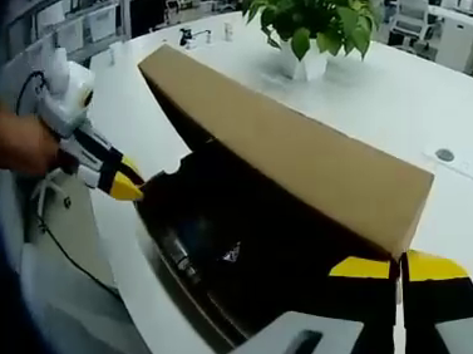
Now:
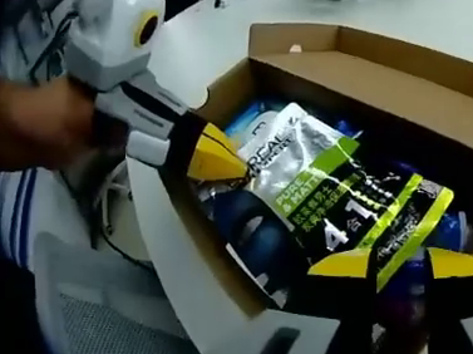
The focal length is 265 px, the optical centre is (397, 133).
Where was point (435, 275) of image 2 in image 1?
on the gripper
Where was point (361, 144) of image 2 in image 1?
moved
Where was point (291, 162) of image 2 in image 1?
moved
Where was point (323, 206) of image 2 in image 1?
moved
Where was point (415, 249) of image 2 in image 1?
hidden
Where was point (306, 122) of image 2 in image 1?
moved
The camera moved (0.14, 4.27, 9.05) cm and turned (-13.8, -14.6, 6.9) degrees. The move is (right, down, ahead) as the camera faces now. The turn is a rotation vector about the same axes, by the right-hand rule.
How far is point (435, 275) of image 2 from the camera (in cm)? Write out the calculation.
Same point in image 1: it moves with the camera, so can't triangulate
Depth by eye ≈ 8.3 cm
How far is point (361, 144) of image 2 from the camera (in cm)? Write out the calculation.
Same point in image 1: it moved, so can't triangulate
Depth by eye ≈ 19.0 cm
